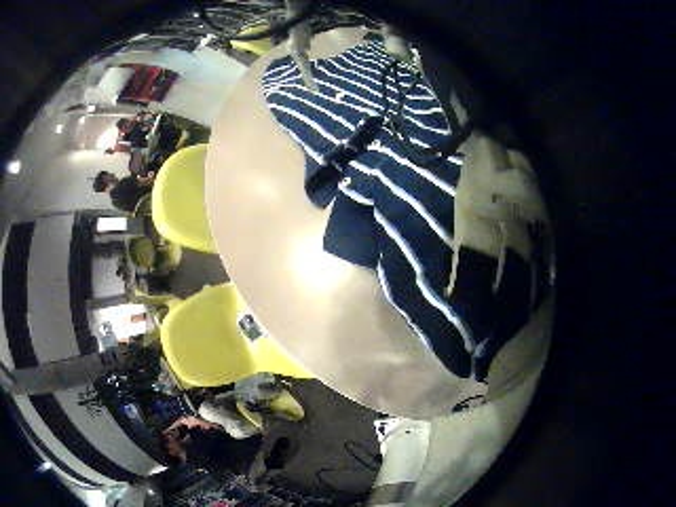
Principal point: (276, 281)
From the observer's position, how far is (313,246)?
0.188 m

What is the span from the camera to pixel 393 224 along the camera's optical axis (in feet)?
0.319

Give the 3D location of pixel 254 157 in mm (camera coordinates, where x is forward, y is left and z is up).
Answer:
(226, 35, 212)

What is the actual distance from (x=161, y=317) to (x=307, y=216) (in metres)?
3.064

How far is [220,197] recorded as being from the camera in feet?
0.955

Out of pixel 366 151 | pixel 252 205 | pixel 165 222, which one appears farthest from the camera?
pixel 165 222

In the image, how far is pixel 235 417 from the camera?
0.909 metres

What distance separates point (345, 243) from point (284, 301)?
11.8cm

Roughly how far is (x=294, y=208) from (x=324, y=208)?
0.138ft

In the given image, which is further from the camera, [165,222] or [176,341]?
[176,341]

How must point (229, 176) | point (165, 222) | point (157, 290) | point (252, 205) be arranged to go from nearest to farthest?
1. point (252, 205)
2. point (229, 176)
3. point (165, 222)
4. point (157, 290)

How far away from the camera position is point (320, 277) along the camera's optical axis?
0.188m

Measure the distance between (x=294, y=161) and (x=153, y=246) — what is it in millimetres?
2572

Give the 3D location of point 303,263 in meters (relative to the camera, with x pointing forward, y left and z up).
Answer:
(0.200, -0.036, 0.024)

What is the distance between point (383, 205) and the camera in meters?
0.101

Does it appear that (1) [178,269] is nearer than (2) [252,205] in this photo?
No

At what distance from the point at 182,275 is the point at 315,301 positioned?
9.027 feet

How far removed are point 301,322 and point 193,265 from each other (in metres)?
2.288

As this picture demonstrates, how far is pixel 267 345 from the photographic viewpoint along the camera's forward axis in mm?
702

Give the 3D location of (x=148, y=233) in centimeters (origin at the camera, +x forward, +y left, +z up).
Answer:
(385.4, 378.4, 144.4)

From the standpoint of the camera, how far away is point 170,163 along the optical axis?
396 mm

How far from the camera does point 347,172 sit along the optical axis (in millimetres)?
127
